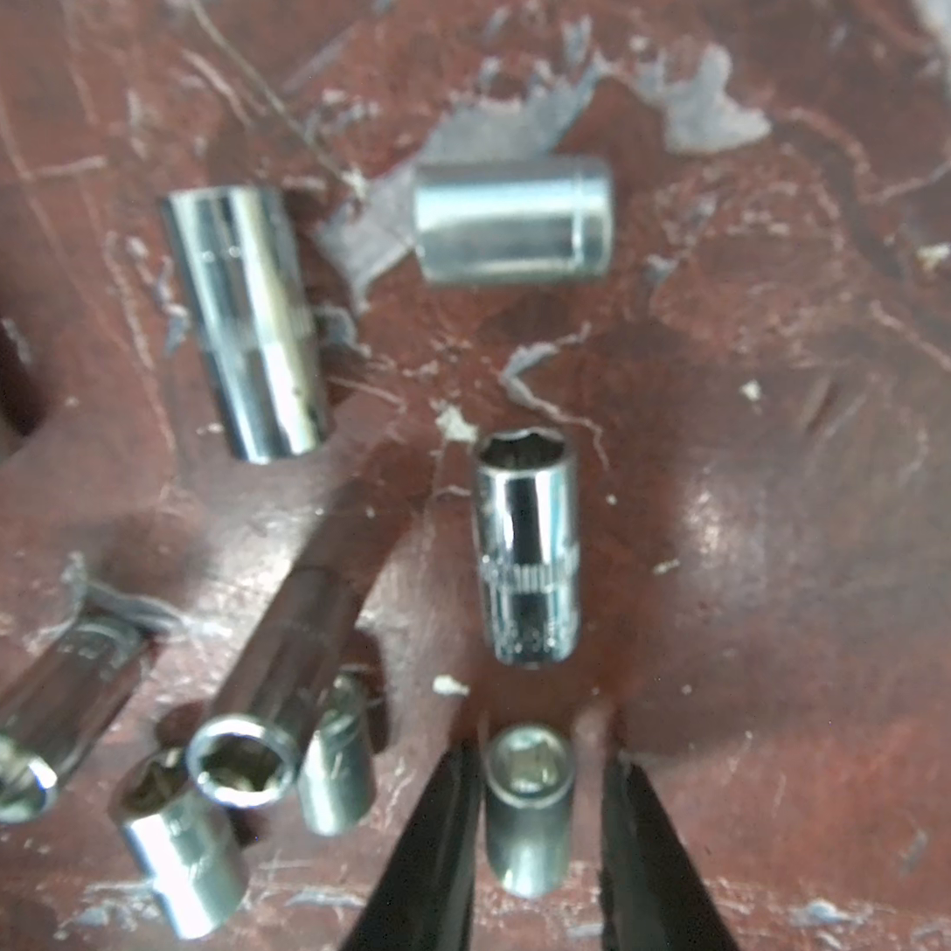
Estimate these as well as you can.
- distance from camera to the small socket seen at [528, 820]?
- It's roughly 8.6 cm from the lens.
